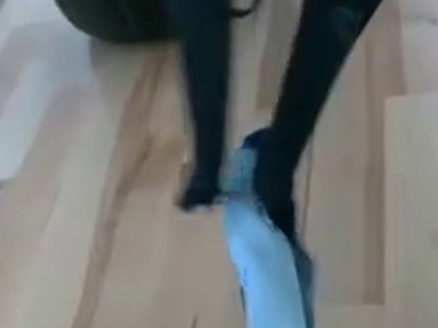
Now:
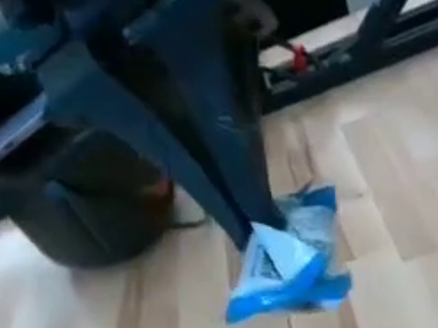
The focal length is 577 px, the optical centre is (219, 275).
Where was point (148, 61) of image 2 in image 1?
moved
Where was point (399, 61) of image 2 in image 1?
out of view
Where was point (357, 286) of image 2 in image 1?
[396, 126]
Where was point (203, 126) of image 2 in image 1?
moved
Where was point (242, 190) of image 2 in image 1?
moved
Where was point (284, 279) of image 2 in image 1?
moved
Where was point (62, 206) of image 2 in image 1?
out of view
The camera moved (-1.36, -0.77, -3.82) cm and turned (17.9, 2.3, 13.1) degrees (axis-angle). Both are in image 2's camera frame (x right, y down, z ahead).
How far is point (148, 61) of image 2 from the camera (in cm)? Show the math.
In image 1: it moved, so can't triangulate
Depth ≈ 18.9 cm
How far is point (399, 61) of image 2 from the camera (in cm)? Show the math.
In image 1: out of view, so can't triangulate
Depth ≈ 61.4 cm
